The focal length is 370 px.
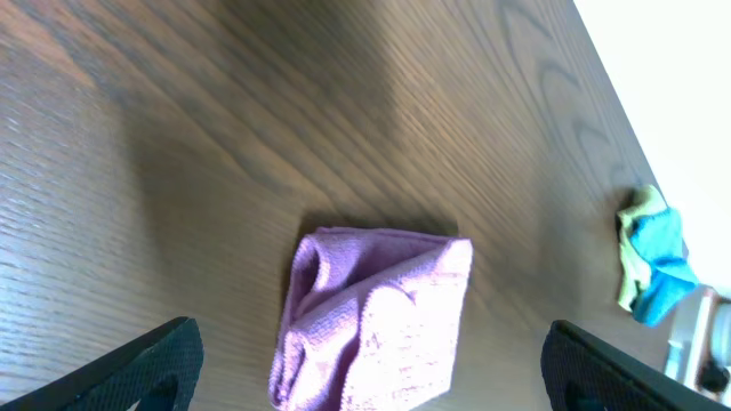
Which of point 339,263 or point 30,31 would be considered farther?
point 339,263

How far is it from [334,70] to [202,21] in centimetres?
7.8

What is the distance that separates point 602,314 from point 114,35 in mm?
658

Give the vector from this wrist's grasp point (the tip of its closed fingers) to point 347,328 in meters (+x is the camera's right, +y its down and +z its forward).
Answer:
(-0.010, 0.031, 0.100)

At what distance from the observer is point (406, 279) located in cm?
22.2

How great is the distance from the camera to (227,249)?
203 millimetres

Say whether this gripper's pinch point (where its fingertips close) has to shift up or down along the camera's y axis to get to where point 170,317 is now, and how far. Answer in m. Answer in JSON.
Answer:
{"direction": "down", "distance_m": 0.023}

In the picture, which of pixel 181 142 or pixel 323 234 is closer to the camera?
pixel 181 142

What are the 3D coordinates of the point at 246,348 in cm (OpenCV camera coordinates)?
(-7.1, 8.3, 21.5)

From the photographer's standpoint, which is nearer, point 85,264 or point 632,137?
point 85,264

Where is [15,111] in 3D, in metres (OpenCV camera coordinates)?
(-0.140, -0.038, 0.146)

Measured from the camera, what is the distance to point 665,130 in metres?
0.568

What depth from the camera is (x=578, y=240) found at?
47.8cm

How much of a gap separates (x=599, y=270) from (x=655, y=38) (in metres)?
0.309

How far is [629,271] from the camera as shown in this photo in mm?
578

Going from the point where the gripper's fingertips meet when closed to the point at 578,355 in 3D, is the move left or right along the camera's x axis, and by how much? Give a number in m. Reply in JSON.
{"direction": "right", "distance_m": 0.046}

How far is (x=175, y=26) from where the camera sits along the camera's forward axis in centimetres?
17.6

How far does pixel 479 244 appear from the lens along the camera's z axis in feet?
1.130

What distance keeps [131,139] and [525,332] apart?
1.373 ft

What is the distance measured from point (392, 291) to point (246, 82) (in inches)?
5.45

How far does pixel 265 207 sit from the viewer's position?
213mm

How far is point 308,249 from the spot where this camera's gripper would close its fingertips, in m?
0.124

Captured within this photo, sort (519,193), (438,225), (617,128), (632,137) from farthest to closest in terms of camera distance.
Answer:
(632,137) > (617,128) > (519,193) > (438,225)

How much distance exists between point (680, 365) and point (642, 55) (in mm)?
967

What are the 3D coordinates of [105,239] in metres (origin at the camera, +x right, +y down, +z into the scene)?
(-0.120, 0.015, 0.168)

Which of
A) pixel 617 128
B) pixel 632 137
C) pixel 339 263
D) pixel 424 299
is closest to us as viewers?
pixel 339 263

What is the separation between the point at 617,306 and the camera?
59.7 centimetres
